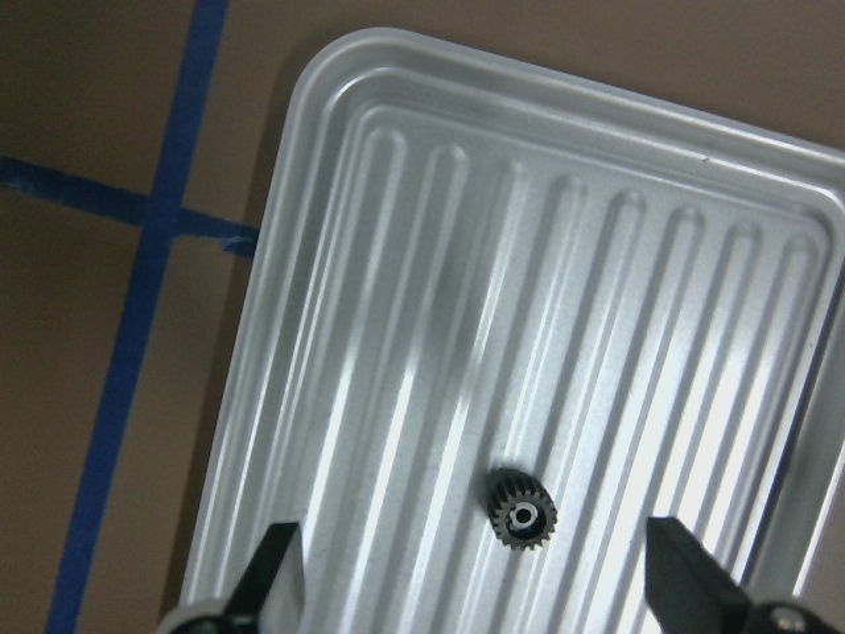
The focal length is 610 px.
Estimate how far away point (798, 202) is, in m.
0.199
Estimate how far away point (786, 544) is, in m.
0.211
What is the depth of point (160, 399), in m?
0.199
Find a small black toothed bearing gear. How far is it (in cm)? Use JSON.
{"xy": [520, 507], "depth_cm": 19.9}
